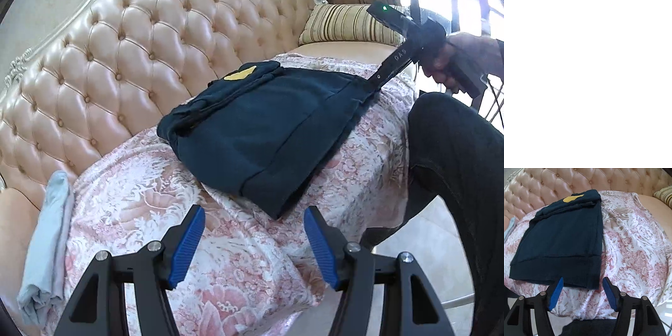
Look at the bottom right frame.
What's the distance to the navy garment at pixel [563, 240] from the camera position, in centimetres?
17.8 centimetres
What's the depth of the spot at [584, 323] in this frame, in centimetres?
10.8 centimetres
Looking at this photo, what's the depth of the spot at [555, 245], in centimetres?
17.7 centimetres
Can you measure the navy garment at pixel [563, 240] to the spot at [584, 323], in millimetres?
185 millimetres
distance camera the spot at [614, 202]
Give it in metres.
0.271 metres
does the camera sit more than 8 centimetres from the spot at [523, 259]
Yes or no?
yes
